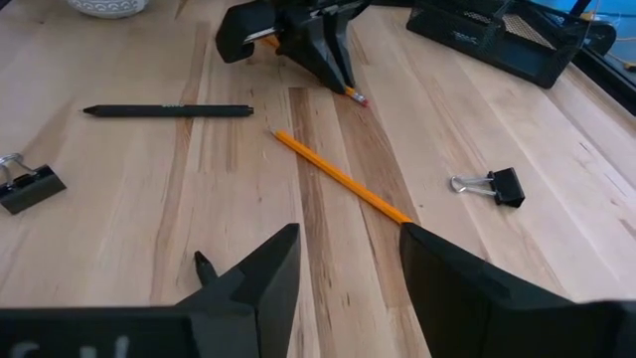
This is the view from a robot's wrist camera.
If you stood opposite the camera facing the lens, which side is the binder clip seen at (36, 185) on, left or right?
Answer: right
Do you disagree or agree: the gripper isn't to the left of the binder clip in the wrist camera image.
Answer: agree
